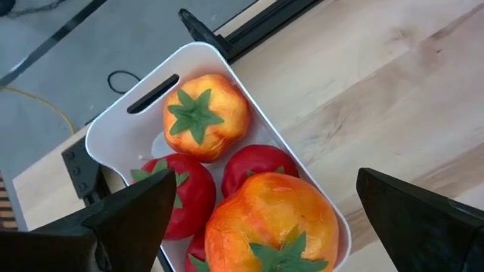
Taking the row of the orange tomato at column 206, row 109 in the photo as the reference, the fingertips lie below it.
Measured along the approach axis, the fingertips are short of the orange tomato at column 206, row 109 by 10 centimetres.
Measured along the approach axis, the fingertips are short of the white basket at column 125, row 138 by 12 centimetres.
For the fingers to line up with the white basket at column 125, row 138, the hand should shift 12 centimetres left.
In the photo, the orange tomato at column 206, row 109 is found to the left of the gripper.
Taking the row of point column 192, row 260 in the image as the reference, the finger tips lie above it.
